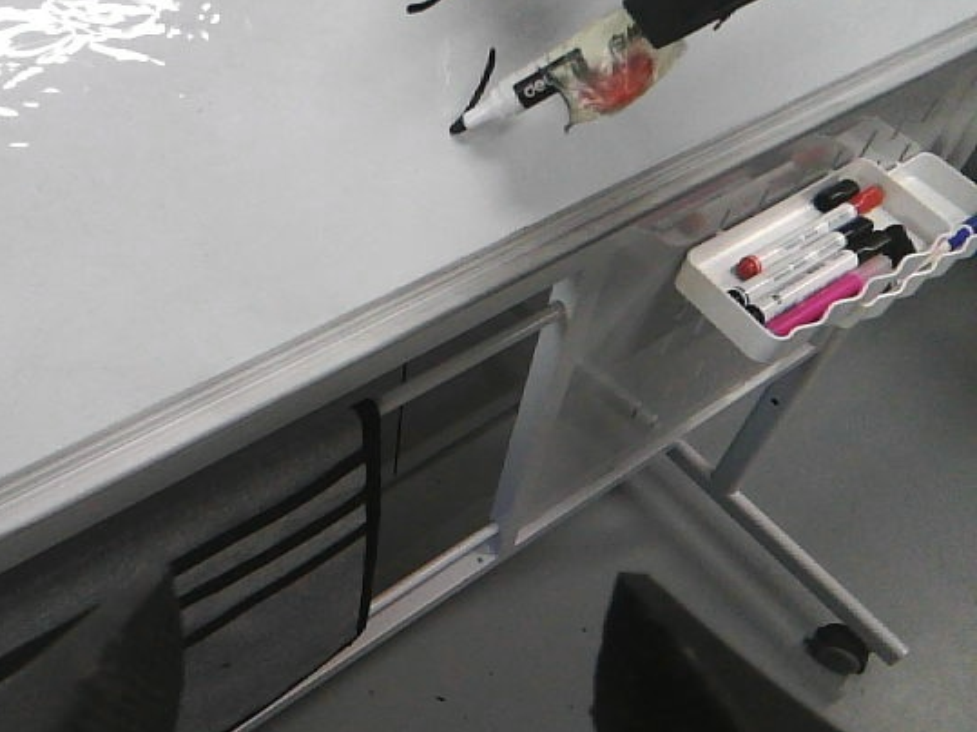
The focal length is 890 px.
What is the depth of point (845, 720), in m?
1.12
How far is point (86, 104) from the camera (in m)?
0.28
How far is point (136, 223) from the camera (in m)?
0.30
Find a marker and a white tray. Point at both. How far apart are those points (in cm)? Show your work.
Marker: pixel (870, 198), depth ≈ 64.4 cm
White tray: pixel (930, 196), depth ≈ 65.5 cm
Gap across the image ≈ 4.9 cm
Depth gap = 65.5 − 64.4 = 1.1 cm
Total distance = √(gap across the image² + depth gap²) = √(4.9² + 1.1²) = 5.0 cm
